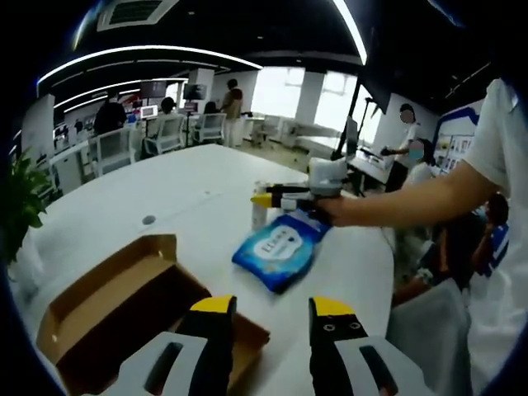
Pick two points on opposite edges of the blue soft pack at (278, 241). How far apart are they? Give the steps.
Real size ≈ 12.8 cm
Edge pixels: (261, 228), (309, 265)
Size in the image = √((309 - 261)² + (265 - 228)²) = 61 px
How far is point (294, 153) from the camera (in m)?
4.404
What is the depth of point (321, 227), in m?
0.435
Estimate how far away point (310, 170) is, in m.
0.331
